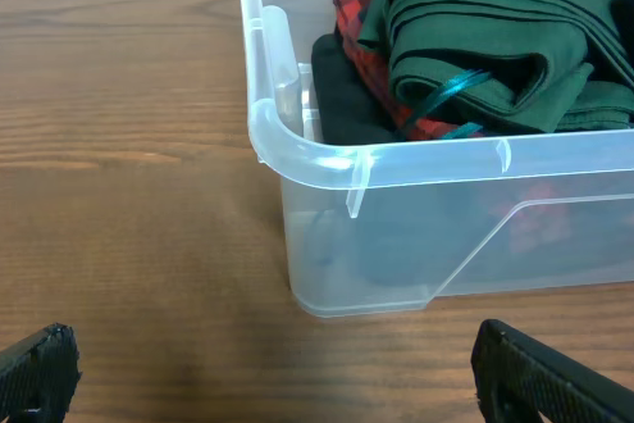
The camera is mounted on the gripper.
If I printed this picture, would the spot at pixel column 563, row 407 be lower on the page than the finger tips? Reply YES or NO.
YES
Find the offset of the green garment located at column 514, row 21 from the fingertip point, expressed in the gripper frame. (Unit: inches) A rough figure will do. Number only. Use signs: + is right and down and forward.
+4, -2, +5
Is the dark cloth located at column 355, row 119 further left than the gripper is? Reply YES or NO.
NO
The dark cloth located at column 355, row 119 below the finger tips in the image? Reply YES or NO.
NO
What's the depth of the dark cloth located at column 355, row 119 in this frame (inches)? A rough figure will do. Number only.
10
